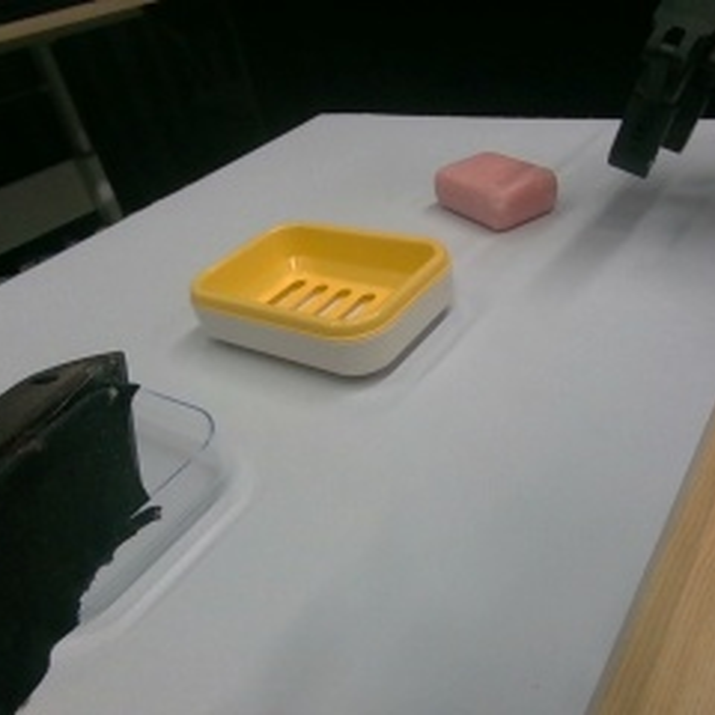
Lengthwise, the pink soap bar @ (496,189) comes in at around 8.1 centimeters.
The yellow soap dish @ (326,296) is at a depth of 37.6 centimeters.
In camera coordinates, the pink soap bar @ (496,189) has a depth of 41.5 centimeters.
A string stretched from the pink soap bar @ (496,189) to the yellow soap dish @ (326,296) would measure 13.3 centimeters.
